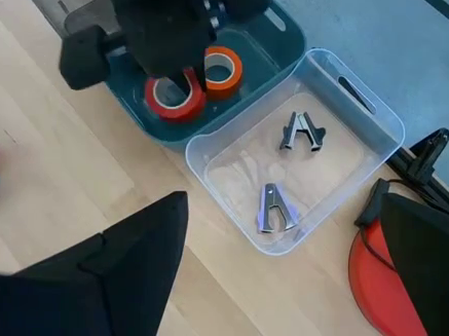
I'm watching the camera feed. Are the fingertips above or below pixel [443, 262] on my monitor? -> Above.
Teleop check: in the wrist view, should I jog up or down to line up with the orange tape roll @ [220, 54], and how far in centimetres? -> Up 2.1 cm.
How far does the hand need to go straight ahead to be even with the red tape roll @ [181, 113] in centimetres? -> About 26.2 cm.
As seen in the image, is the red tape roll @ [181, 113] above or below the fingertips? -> Above.
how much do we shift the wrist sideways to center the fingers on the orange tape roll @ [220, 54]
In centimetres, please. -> Left 5.5 cm.
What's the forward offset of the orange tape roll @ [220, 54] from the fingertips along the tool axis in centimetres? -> About 32.8 cm.
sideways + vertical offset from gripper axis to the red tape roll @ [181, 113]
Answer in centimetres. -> Left 9.3 cm, down 3.6 cm.
